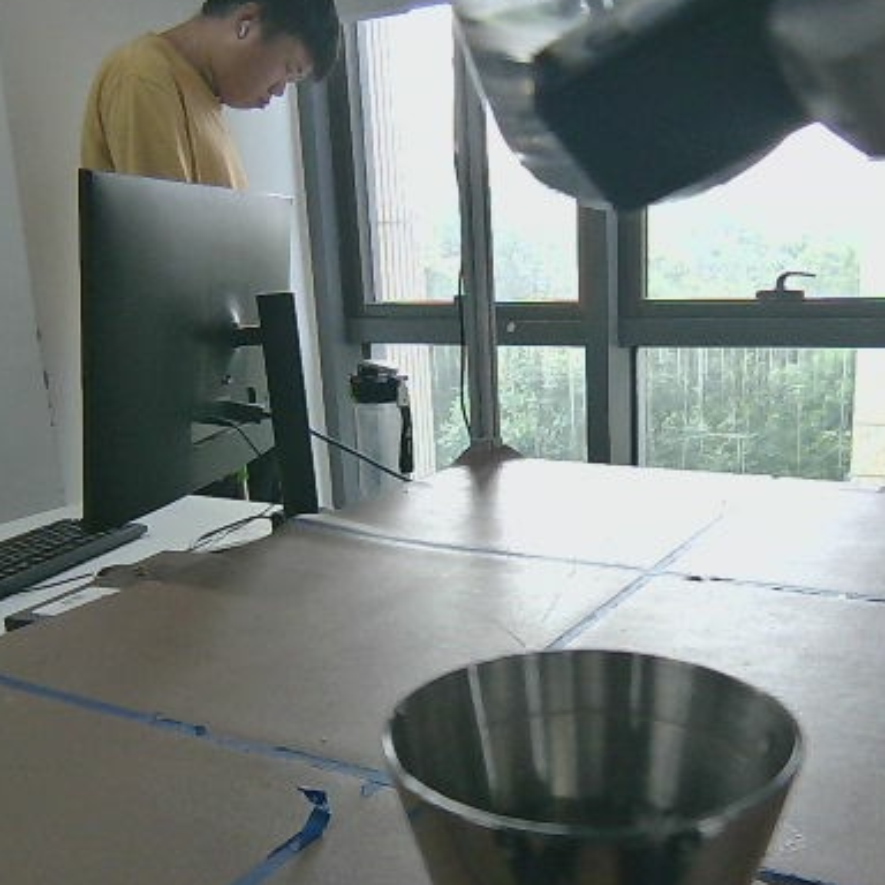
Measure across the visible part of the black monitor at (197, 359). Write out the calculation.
Actual size ≈ 31.3 cm
Edge pixels: (195, 185), (200, 490)
Size in pixels = √((200 - 195)² + (490 - 185)²) = 305 px
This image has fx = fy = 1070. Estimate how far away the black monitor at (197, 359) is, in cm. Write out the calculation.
Depth = focal length × actual size / size in pixels = 1070 × 31.3 / 305 = 109.8 cm
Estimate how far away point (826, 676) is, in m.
0.699
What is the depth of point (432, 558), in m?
0.990
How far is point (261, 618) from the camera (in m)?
0.843
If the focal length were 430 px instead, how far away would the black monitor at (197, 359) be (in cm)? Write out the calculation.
Depth = focal length × actual size / size in pixels = 430 × 31.3 / 305 = 44.1 cm
